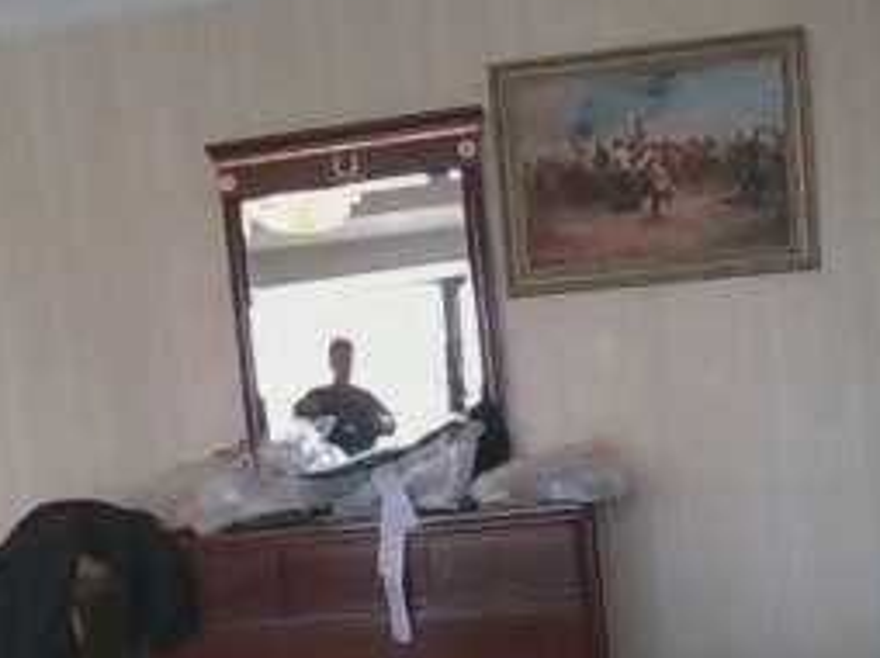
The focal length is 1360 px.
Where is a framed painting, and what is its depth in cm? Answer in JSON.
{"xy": [653, 164], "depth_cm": 355.5}
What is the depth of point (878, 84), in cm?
345.3
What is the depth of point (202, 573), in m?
3.370
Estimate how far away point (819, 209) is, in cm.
350.6
